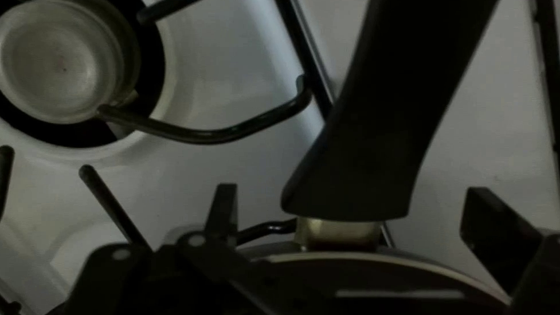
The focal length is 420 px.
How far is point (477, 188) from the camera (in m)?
0.153
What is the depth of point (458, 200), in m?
0.249
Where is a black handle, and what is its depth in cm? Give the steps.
Pixel: (397, 101)
Endpoints: (352, 58), (451, 99)
Size in the image = sqrt((451 - 352)**2 + (99 - 58)**2) = 107 px
Actual size ~ 3.2 cm
Distance = focal length * actual size / size in the image = 420 * 3.2 / 107 = 12.6 cm
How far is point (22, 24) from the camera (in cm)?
19.5
